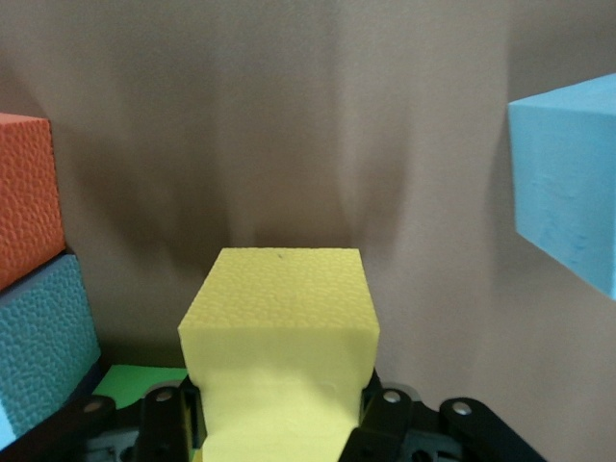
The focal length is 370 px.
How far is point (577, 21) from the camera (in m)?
0.14
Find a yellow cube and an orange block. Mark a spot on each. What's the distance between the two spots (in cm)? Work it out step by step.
Yellow cube: pixel (279, 332), depth ≈ 11.1 cm
Orange block: pixel (26, 198), depth ≈ 14.8 cm
Difference across the image ≈ 11.4 cm
Depth difference = 14.8 − 11.1 = 3.7 cm
Distance = √(difference across the image² + depth difference²) = √(11.4² + 3.7²) = 12.0 cm
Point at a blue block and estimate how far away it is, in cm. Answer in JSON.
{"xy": [42, 338], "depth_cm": 15.8}
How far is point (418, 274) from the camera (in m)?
0.18
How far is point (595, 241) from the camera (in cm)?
11.9
